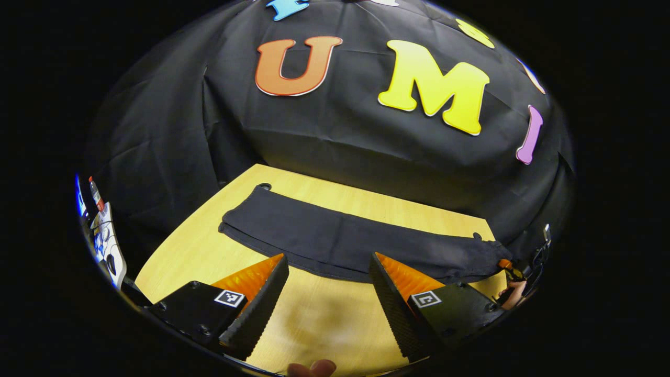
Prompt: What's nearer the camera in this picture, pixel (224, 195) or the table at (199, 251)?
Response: The table at (199, 251) is the nearer one.

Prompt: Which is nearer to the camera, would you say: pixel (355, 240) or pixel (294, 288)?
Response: Pixel (294, 288) is closer.

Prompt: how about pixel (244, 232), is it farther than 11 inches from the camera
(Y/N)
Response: Y.

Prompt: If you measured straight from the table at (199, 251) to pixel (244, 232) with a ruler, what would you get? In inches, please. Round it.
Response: That's roughly 6 inches.

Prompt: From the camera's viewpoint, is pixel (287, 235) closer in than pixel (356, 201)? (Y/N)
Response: Y.

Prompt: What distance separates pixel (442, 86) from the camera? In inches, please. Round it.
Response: It's 12 inches away.

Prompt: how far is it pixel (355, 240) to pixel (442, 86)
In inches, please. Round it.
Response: Close to 22 inches.

